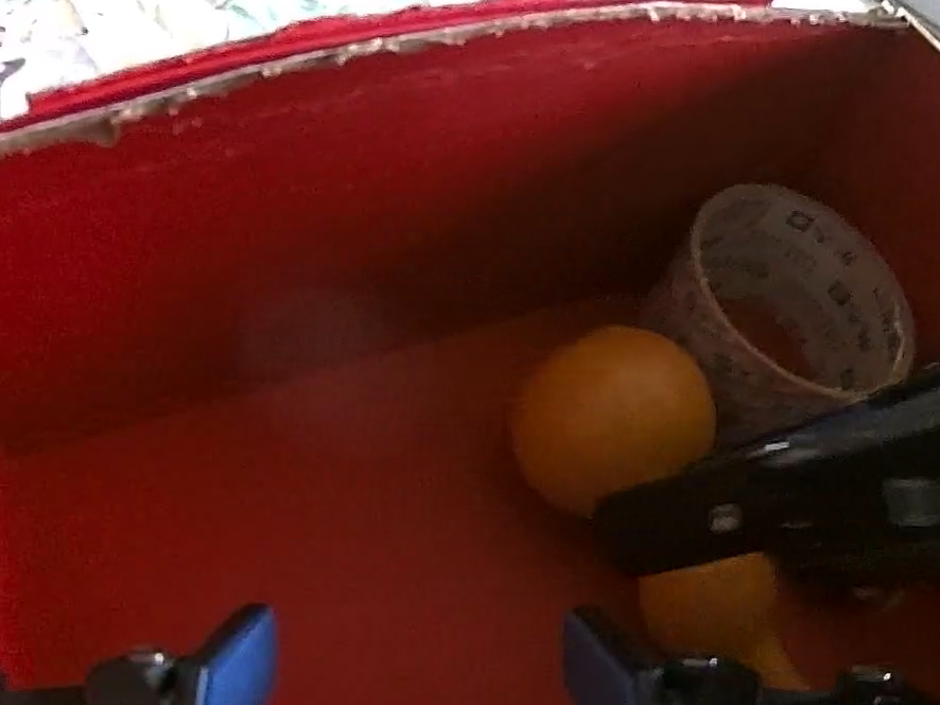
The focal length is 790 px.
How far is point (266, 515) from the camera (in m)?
0.24
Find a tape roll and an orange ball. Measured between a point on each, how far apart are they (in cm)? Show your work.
Tape roll: at (787, 305), depth ~ 27.4 cm
Orange ball: at (616, 410), depth ~ 19.6 cm
Offset across the image ~ 9.6 cm
Depth offset = 27.4 - 19.6 = 7.8 cm
Total distance = sqrt(offset across the image**2 + depth offset**2) = sqrt(9.6**2 + 7.8**2) = 12.4 cm
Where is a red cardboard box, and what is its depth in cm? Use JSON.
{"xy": [192, 344], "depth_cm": 21.5}
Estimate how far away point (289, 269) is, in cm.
20.3
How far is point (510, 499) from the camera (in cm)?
24.6
